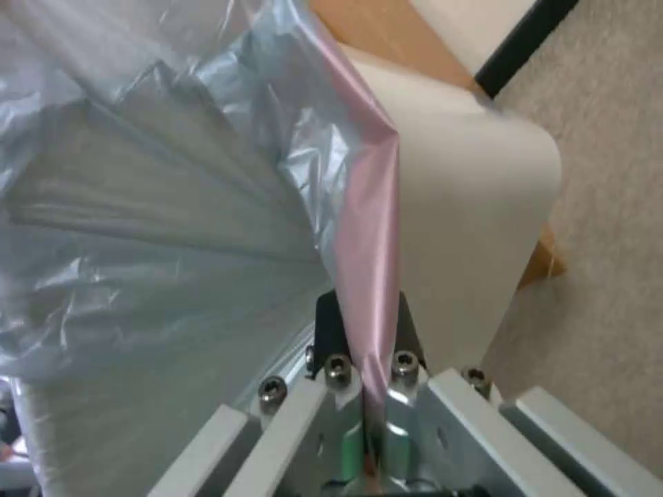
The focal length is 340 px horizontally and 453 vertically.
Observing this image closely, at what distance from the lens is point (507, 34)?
1.988ft

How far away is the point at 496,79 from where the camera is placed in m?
0.611

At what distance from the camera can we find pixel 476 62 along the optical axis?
62.2 centimetres
